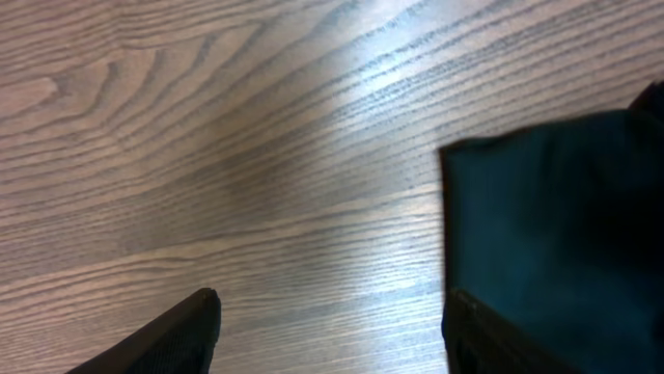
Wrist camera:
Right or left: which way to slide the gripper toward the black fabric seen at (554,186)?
right
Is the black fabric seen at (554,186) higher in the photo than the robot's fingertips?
yes
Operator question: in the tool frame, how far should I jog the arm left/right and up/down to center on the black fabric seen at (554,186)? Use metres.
right: 0.145 m; down: 0.023 m
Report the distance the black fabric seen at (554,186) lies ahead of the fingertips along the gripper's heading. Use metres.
approximately 0.126 m
